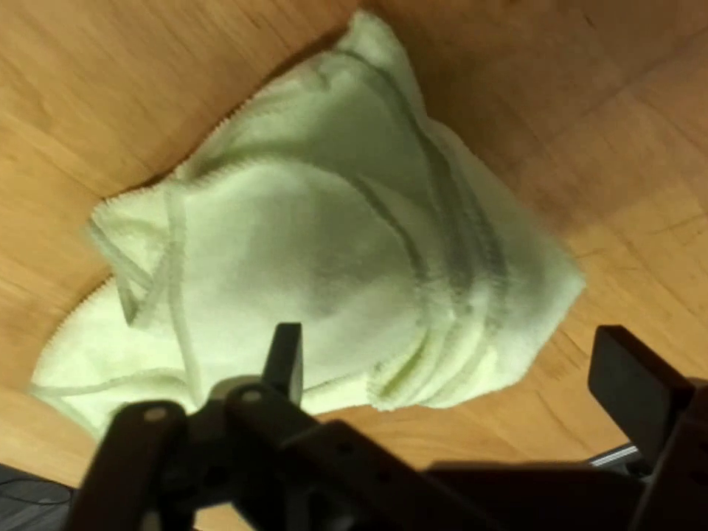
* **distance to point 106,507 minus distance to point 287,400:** -3.1 cm.
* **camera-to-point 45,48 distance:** 16.4 cm.
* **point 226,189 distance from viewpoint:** 16.7 cm.
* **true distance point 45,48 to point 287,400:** 13.3 cm.
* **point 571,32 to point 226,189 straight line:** 11.7 cm.
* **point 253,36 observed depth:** 16.5 cm.
